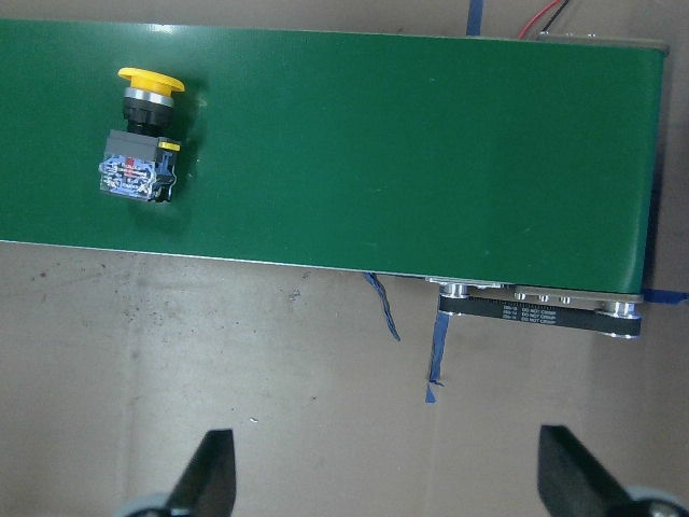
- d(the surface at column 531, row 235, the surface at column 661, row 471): 23 cm.
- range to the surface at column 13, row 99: 34 cm.
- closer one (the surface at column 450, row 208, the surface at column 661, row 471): The surface at column 450, row 208.
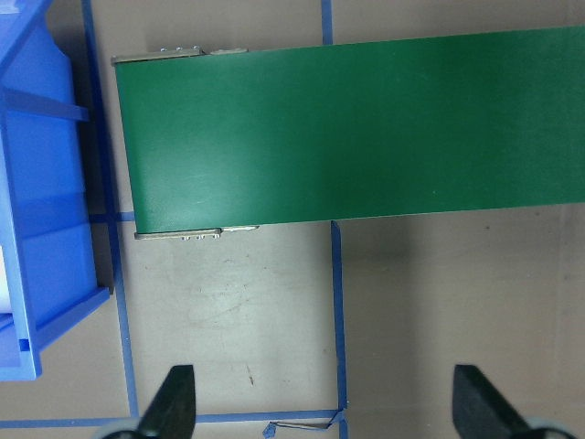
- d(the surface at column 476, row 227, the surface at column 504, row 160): 10 cm.
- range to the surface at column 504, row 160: 37 cm.
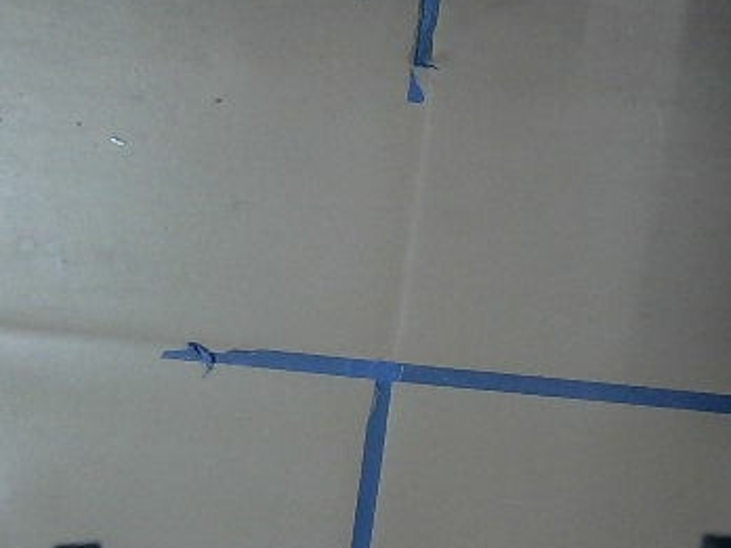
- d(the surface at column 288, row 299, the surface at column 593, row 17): 20 cm.
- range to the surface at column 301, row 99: 46 cm.
